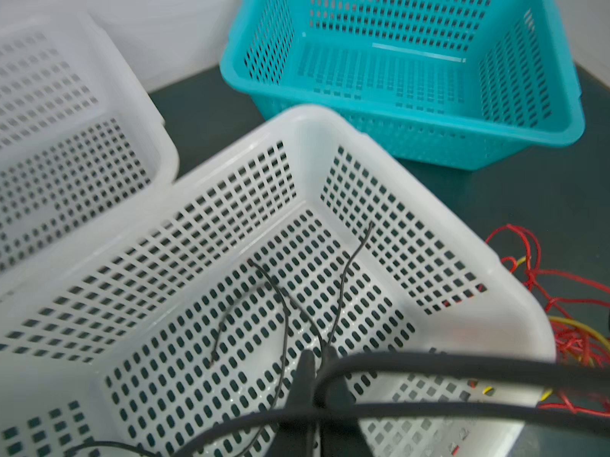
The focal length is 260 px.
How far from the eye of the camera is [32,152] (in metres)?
0.332

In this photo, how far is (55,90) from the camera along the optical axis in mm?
311

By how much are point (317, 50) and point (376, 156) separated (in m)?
0.287

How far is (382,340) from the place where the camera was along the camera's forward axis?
25.9cm

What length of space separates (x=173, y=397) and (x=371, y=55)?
487 mm

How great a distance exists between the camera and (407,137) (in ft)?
0.914

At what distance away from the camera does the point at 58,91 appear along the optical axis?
1.028ft

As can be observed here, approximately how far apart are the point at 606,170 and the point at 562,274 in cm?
17.2

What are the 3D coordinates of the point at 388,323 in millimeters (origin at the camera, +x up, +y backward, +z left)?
(-91, -261, -86)

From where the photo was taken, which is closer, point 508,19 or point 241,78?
point 241,78

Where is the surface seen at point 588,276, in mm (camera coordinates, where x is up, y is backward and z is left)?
(-51, -280, -323)

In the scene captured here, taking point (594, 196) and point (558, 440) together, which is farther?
point (594, 196)

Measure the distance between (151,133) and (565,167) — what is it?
49.0 cm

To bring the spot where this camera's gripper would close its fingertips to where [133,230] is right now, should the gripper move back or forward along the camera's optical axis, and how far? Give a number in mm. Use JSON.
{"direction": "forward", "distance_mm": 98}

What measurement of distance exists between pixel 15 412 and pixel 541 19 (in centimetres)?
60.3

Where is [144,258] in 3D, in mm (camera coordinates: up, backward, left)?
(-23, -221, 134)

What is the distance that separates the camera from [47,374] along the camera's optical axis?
0.213 metres

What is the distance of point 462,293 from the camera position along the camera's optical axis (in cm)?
20.5

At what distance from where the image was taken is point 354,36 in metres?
0.397

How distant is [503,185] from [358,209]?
0.696 ft

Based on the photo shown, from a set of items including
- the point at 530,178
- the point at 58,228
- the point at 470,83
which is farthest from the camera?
the point at 470,83

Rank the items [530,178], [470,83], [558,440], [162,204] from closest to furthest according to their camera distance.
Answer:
1. [162,204]
2. [558,440]
3. [530,178]
4. [470,83]

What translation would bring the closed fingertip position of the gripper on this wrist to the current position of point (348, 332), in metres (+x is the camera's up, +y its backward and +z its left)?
(-0.050, -0.163, -0.040)

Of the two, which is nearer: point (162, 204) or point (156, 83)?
point (162, 204)

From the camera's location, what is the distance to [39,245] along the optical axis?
0.295 meters

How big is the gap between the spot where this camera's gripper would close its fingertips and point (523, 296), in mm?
166

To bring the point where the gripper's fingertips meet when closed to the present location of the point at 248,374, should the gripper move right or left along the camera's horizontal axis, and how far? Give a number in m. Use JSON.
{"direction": "left", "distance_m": 0.057}
